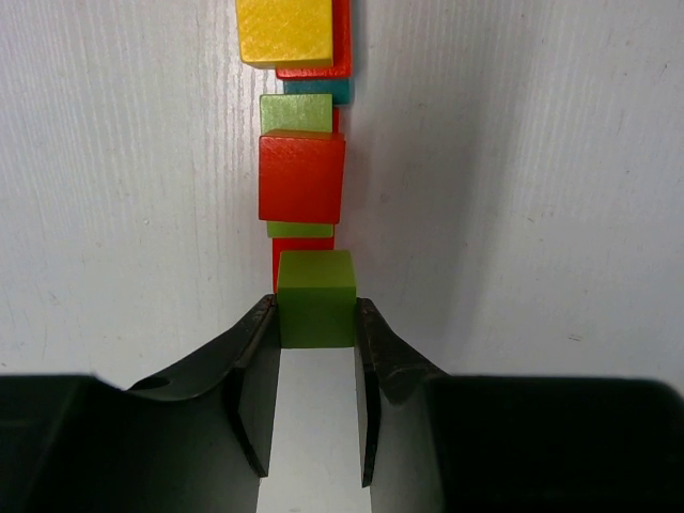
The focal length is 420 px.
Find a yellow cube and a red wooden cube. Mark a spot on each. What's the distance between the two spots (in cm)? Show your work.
Yellow cube: at (283, 32), depth ≈ 10.8 cm
Red wooden cube: at (300, 162), depth ≈ 12.0 cm
Difference across the image ≈ 3.1 cm
Depth difference = 12.0 - 10.8 = 1.2 cm
Distance = sqrt(difference across the image^2 + depth difference^2) = sqrt(3.1^2 + 1.2^2) = 3.3 cm
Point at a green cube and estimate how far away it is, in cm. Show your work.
Pixel: (316, 283)
Opposite edges: (316, 250), (316, 347)
Size in pixels = 347 - 250 = 97 px
True size ≈ 3.4 cm
Depth = focal length * true size / size in pixels = 420 * 3.4 / 97 = 14.7 cm
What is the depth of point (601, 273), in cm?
19.6
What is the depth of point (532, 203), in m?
0.18
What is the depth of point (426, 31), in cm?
16.2
